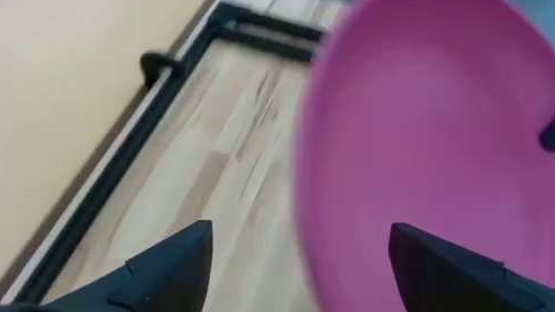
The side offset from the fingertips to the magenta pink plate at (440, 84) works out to 7 cm right.
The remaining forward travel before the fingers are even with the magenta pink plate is 9 cm.
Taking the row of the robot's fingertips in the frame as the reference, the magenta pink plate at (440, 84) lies above it.
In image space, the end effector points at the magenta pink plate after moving up.
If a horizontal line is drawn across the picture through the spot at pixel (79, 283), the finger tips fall above it.
